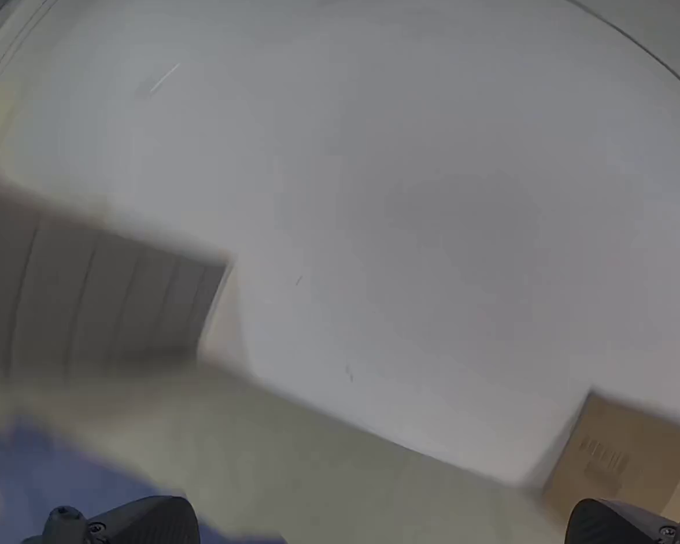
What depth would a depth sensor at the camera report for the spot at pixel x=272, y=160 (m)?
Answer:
1.32m
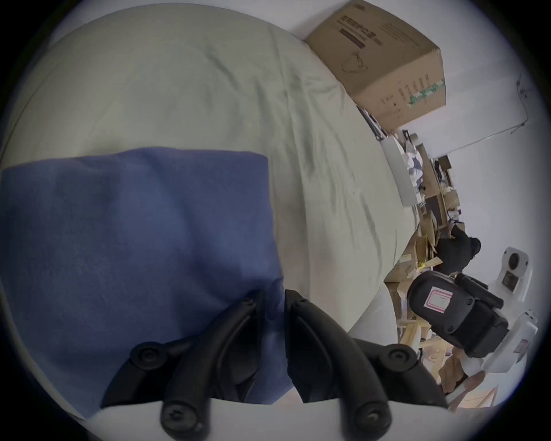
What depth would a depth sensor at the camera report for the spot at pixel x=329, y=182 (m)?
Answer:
0.21m
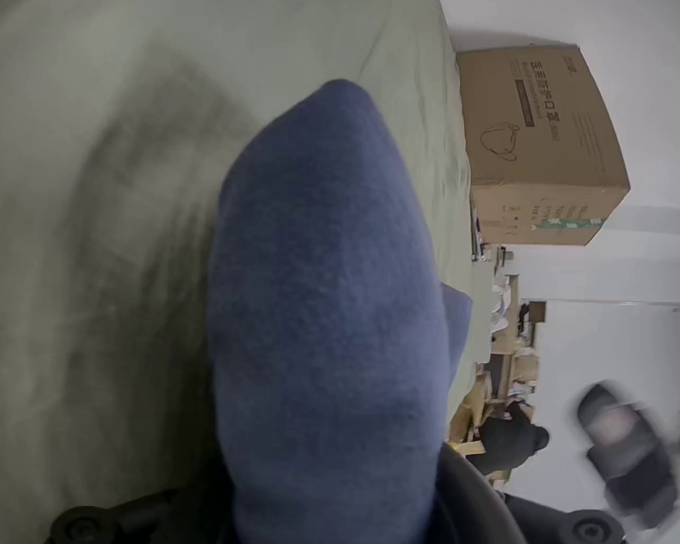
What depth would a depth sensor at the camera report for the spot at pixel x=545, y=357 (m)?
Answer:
2.42m
